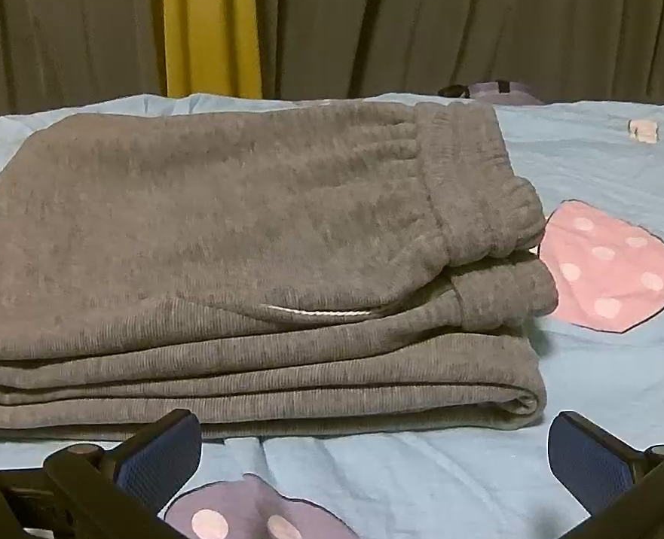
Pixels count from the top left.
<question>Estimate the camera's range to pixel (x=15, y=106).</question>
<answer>About 122.2 cm.</answer>
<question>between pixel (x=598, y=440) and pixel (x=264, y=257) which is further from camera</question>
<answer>Pixel (x=264, y=257).</answer>
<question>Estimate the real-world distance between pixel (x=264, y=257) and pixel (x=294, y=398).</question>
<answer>About 7.6 cm.</answer>
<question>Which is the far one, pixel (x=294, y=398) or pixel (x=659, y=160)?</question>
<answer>Pixel (x=659, y=160).</answer>
